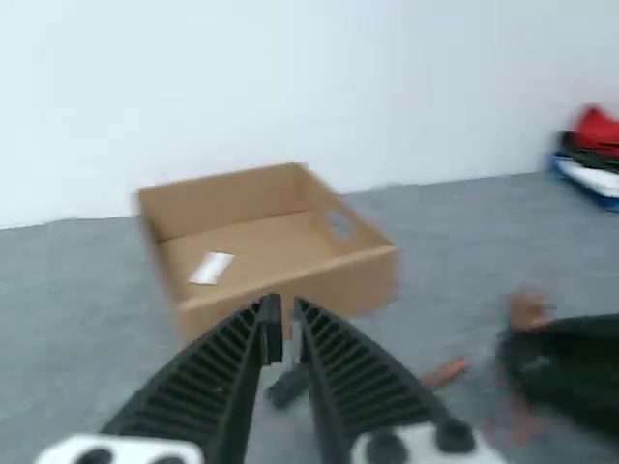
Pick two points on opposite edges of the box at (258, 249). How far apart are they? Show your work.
Physical span ≈ 22.0 cm
Endpoints: (158, 265), (379, 230)
Span in pixels = √((379 - 158)² + (265 - 230)²) = 224 px
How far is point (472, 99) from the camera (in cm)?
59.5
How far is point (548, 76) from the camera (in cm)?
61.7
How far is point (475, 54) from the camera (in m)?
0.562
